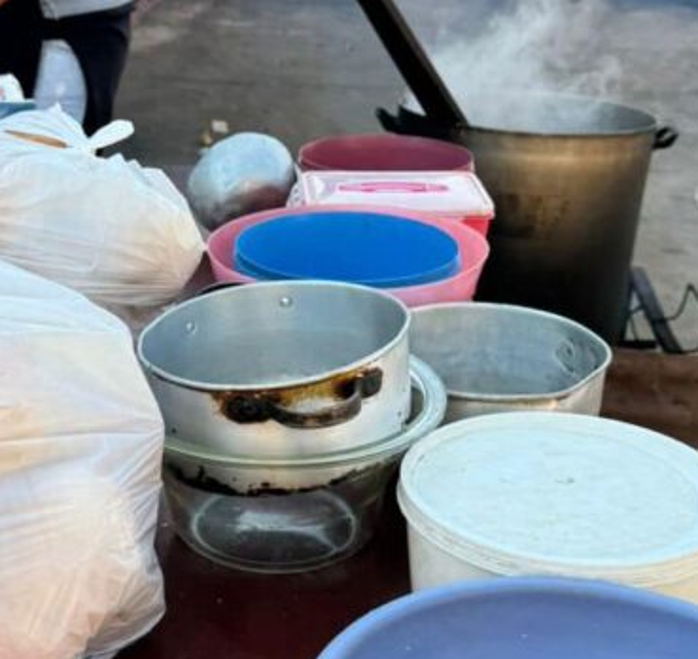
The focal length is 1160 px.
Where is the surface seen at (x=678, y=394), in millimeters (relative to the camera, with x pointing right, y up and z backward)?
(626, -121, -2327)

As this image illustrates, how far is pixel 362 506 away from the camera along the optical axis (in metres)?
1.29

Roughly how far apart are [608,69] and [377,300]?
6570mm

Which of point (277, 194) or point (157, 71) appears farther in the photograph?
point (157, 71)

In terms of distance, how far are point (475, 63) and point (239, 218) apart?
5.24 ft

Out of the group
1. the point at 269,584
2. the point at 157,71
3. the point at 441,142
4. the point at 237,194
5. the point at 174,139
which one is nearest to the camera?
the point at 269,584

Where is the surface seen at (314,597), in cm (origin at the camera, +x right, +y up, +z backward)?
(-4, -27, -120)

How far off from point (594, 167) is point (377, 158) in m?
0.51

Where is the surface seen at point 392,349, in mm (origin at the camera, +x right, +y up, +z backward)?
(41, -18, -1149)

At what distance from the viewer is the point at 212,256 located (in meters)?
1.61

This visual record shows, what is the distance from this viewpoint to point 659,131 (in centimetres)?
269

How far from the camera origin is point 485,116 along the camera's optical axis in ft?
9.62

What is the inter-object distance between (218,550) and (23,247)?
0.45 meters

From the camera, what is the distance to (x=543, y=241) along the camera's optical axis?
259 cm

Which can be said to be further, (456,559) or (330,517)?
(330,517)

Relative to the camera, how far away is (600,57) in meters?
7.86

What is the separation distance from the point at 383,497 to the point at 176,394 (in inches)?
11.2

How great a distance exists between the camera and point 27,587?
92 centimetres

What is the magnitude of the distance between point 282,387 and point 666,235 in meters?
3.99

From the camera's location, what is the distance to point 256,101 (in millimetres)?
6412

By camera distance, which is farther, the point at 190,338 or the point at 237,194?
the point at 237,194

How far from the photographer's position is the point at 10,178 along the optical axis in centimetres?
139

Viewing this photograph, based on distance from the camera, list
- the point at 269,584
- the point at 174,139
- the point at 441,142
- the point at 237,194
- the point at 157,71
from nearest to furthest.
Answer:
1. the point at 269,584
2. the point at 237,194
3. the point at 441,142
4. the point at 174,139
5. the point at 157,71
